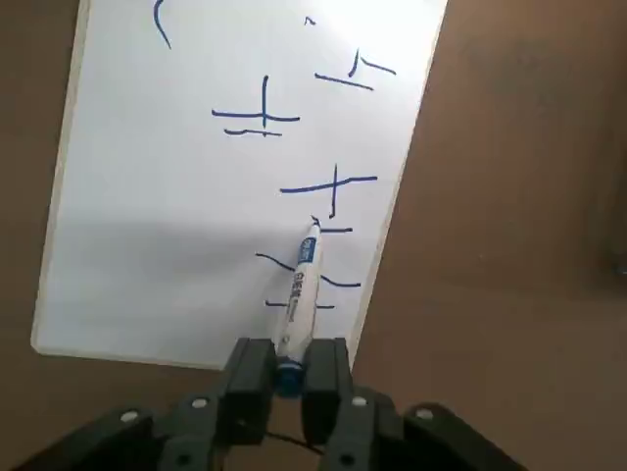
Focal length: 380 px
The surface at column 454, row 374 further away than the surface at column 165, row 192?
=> yep
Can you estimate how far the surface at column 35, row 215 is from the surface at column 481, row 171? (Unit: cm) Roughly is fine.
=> 31 cm
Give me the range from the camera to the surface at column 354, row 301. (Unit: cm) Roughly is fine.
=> 29 cm
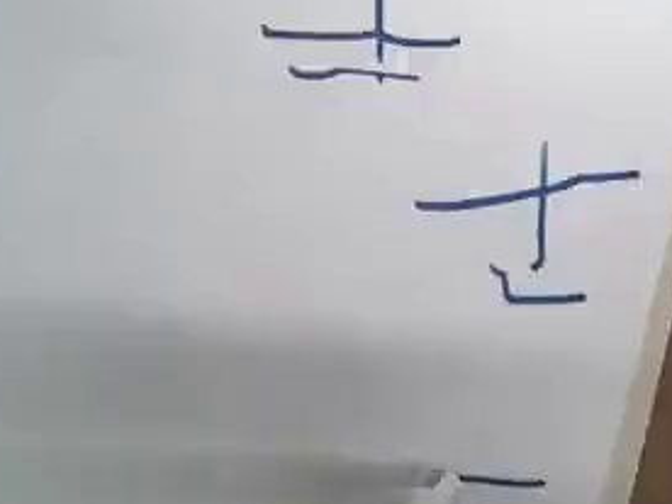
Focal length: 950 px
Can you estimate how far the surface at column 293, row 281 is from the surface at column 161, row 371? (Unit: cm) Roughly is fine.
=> 5 cm
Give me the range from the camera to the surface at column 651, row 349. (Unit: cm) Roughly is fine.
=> 29 cm
